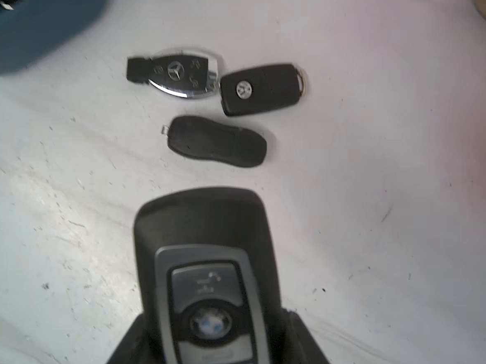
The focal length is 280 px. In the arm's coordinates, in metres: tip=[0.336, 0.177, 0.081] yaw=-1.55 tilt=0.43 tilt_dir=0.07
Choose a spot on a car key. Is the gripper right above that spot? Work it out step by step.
Car key: pixel (204, 268)
Where the gripper would land: (219, 331)
Error right in the picture ≈ -0.003 m
Error up in the picture ≈ 0.028 m
Picture right, in the arm's axes = (cos(yaw), sin(yaw)) = (cos(-1.55), sin(-1.55)) = (0.021, -1.000)
Picture up, in the arm's axes = (-sin(yaw), cos(yaw)) = (1.000, 0.021)
Move = error right × picture right + error up × picture up = -0.003 × (0.021, -1.000) + 0.028 × (1.000, 0.021) = (0.028, 0.004) m
Goal = tip + move = (0.336, 0.177) + (0.028, 0.004) = (0.364, 0.181) m
Length of the move = √(0.028² + 0.004²) = 0.028 m
Lined up (within 0.02 m)? 0.028 ≥ 0.02, so no
